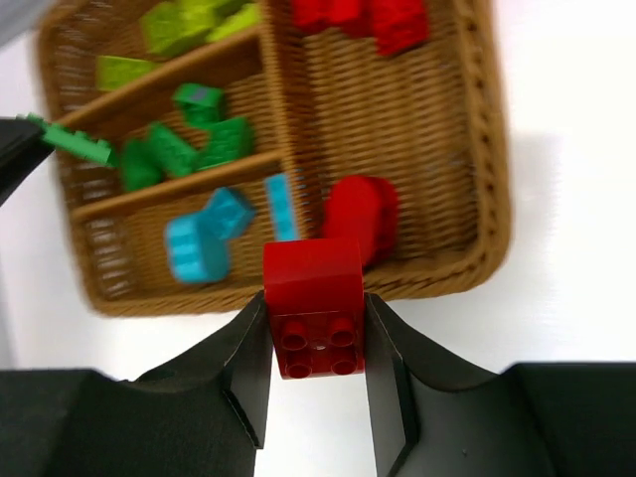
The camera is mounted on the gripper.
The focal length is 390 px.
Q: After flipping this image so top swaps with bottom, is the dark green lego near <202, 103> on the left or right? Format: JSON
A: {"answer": "left"}
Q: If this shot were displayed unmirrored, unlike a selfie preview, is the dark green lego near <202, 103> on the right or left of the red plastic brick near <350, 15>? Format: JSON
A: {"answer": "left"}
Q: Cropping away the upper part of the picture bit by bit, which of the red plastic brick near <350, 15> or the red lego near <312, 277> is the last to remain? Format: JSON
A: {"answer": "the red lego"}
